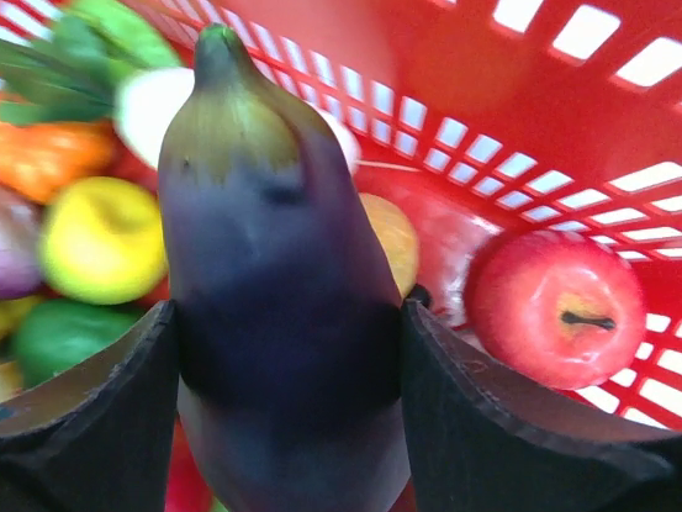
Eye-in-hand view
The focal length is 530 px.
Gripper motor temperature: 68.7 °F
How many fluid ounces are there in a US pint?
There are 16 US fluid ounces in a US pint.
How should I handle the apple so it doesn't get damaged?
Grip it gently around its sides and set it down softly so it doesn't bruise.
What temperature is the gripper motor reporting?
68.7 °F
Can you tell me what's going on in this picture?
A gripper is holding a dark purple eggplant over a red plastic basket with an apple and other colorful fruits and vegetables in it.
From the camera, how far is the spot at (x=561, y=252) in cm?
24.6 cm
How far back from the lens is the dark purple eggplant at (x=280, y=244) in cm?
11.3 cm
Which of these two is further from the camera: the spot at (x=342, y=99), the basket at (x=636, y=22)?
the spot at (x=342, y=99)
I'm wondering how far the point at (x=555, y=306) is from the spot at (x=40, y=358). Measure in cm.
26.1 cm
